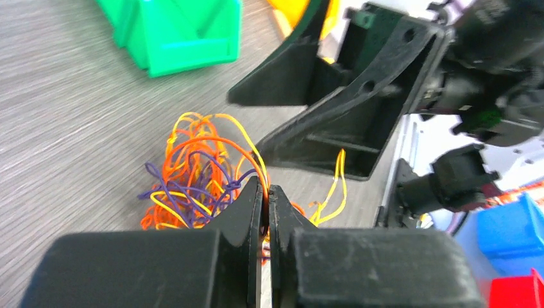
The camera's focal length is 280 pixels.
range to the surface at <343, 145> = 18 cm.
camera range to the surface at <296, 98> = 27 cm.
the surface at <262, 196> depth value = 12 cm.
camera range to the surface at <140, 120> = 27 cm.
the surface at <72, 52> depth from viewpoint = 25 cm.
